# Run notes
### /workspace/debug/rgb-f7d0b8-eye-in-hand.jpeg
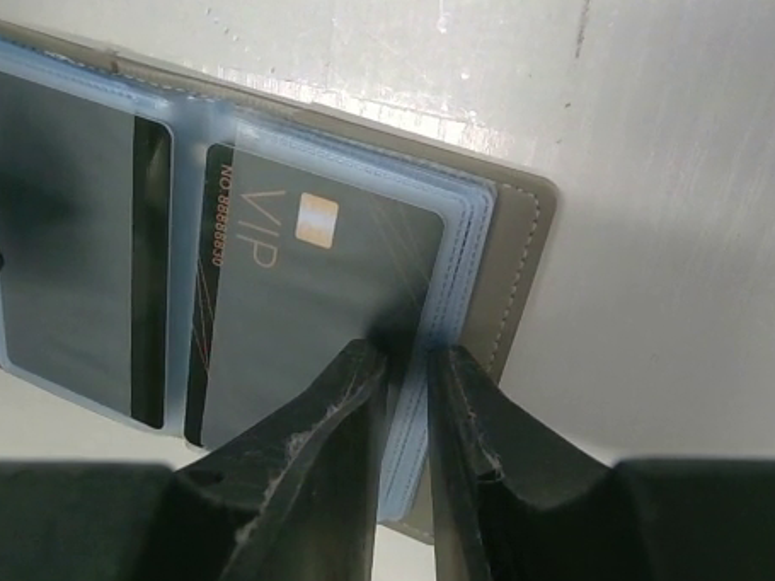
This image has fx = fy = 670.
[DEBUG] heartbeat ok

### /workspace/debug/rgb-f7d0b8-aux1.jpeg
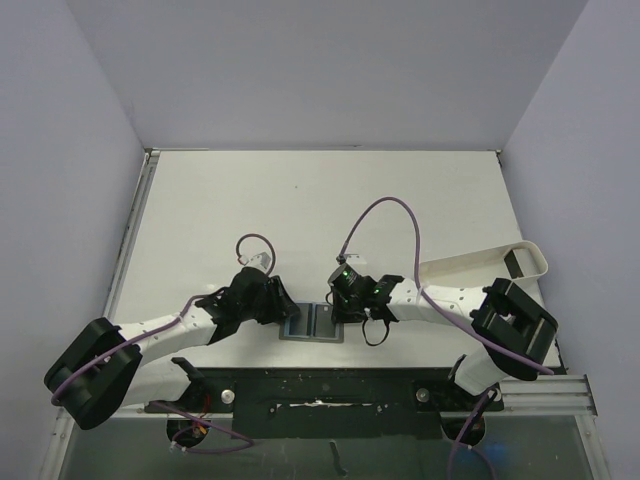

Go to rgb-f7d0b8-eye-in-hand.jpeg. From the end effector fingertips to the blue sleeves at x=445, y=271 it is 2.2 cm.
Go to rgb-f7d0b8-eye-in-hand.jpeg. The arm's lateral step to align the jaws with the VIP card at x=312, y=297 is 2.1 cm to the left.
